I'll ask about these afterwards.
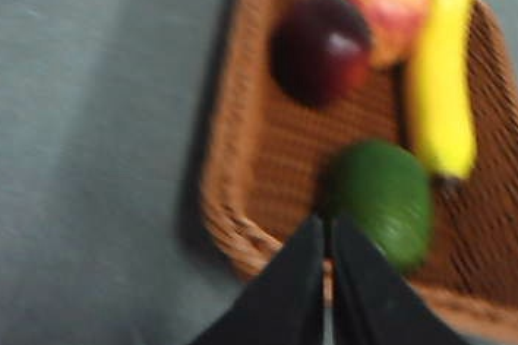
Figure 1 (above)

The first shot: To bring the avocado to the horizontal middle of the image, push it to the left.
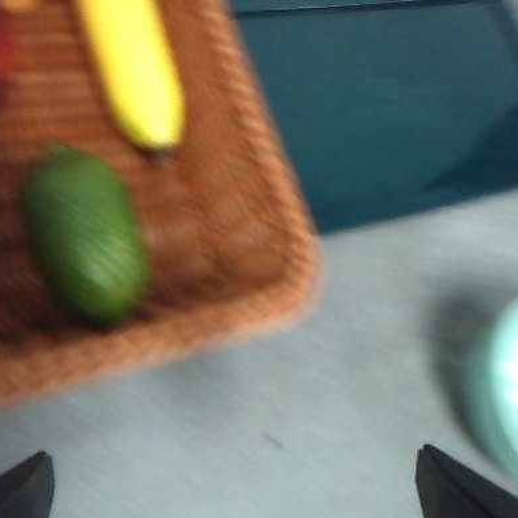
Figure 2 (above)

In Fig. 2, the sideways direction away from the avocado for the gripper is right.
